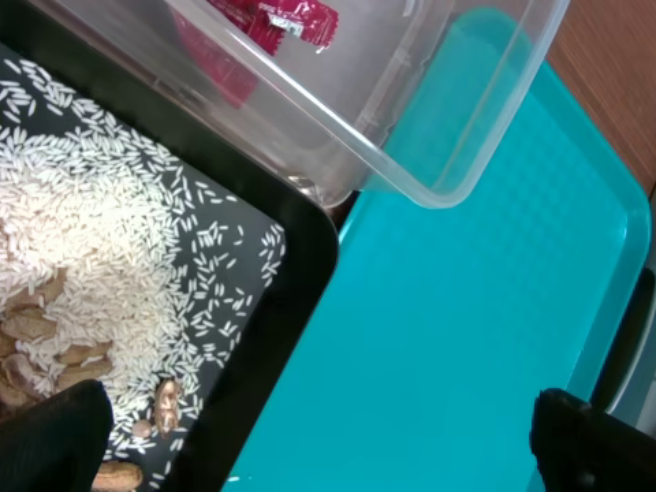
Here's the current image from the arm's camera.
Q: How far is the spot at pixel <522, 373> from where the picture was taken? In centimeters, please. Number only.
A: 36.6
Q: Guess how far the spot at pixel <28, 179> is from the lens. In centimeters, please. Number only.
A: 18.7
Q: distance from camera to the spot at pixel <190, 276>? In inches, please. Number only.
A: 8.9
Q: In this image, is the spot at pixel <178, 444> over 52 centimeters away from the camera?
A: Nope
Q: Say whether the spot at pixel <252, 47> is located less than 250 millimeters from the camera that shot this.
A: Yep
